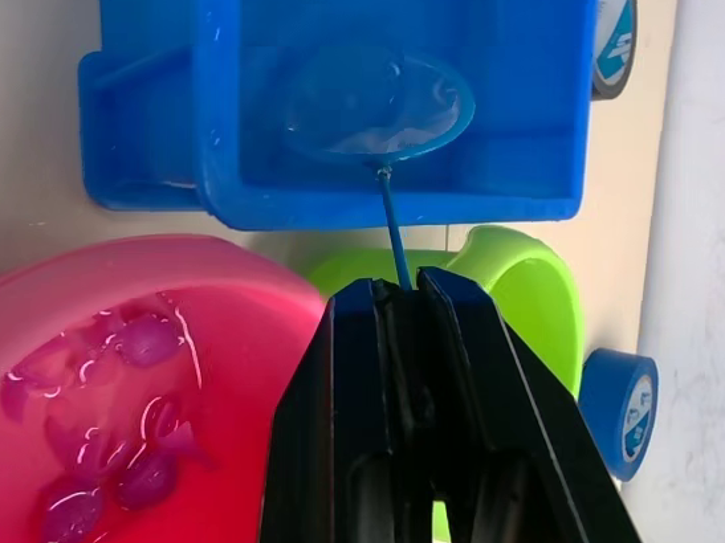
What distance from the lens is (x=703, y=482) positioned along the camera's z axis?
0.58 metres

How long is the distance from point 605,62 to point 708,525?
534mm

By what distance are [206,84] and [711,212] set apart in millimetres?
597

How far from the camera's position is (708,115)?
1.737 feet

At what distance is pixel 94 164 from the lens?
0.15 meters

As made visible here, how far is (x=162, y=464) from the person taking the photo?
16.8 cm

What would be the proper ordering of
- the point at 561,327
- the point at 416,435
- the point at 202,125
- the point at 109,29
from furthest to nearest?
1. the point at 561,327
2. the point at 109,29
3. the point at 202,125
4. the point at 416,435

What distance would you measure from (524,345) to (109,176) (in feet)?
0.43

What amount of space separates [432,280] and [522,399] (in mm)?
25

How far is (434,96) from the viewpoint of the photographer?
0.596ft

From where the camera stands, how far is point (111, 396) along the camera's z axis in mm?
157

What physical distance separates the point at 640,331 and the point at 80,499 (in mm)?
592

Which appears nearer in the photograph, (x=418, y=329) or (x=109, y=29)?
(x=418, y=329)

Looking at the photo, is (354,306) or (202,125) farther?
(202,125)

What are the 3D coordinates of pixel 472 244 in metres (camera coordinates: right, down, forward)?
(0.043, -0.010, 0.201)

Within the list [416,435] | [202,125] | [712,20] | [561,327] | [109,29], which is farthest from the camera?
[712,20]

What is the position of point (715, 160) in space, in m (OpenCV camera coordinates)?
(0.367, -0.115, 0.533)

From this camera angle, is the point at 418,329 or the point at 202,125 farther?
the point at 202,125

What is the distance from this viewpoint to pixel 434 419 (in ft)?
0.21

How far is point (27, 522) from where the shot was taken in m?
0.14

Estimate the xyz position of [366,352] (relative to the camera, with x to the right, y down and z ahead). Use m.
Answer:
(0.001, 0.010, 0.065)

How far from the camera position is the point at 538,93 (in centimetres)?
22.5

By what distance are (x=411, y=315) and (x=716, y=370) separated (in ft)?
2.02
